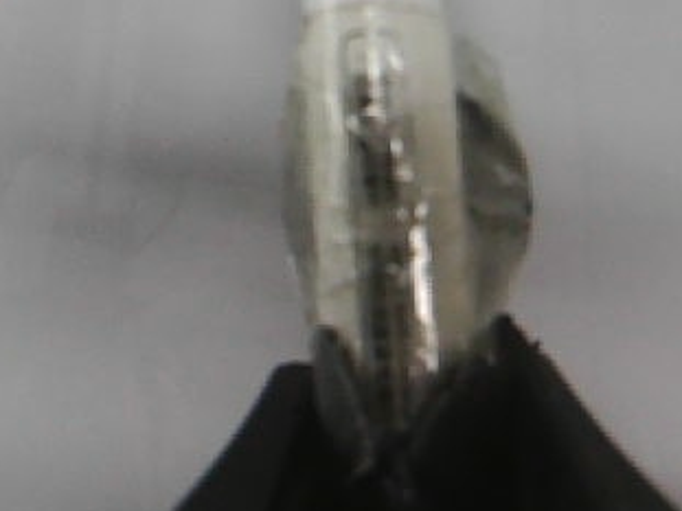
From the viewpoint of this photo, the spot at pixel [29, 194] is 18.5 centimeters away.
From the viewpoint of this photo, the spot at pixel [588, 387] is 18.3 centimeters away.
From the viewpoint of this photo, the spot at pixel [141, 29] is 15.9 centimeters away.
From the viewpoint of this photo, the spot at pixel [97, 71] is 16.6 centimeters away.
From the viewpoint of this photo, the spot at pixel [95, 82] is 16.8 centimeters away.
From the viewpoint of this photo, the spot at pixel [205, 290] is 18.8 centimeters away.
